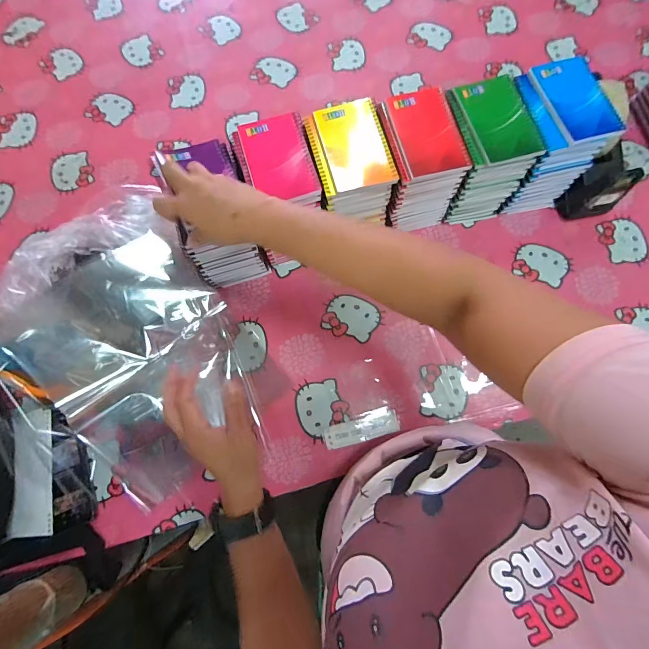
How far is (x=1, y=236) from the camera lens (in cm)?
59.1

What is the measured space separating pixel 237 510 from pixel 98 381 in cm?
27.9

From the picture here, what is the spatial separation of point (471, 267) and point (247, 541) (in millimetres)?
343

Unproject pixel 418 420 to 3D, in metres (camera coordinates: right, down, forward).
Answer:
(0.136, 0.139, 0.507)

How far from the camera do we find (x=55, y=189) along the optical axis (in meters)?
0.615

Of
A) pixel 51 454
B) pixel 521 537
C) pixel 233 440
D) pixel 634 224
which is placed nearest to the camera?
pixel 521 537

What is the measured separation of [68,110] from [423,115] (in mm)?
656

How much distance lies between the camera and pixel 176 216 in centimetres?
37.5

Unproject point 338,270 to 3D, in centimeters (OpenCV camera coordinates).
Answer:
(1.3, -5.3, 34.2)

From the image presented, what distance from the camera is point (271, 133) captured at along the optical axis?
46.8 centimetres

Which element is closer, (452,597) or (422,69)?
(452,597)

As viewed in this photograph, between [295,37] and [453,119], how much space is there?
1.442 ft

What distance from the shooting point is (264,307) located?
1.825 feet

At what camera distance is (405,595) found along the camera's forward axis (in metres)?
0.227

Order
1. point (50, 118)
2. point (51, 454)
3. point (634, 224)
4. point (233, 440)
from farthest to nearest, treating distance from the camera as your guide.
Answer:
point (50, 118), point (634, 224), point (51, 454), point (233, 440)

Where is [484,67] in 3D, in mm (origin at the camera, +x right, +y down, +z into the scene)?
(307, -495, 675)

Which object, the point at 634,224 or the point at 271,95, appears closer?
the point at 634,224

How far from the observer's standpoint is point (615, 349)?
0.207m

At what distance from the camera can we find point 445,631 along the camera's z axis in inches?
7.88

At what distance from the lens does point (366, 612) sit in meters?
0.231

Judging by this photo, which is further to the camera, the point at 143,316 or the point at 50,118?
the point at 50,118

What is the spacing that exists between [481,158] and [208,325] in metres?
0.450

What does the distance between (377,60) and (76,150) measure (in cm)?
58.5
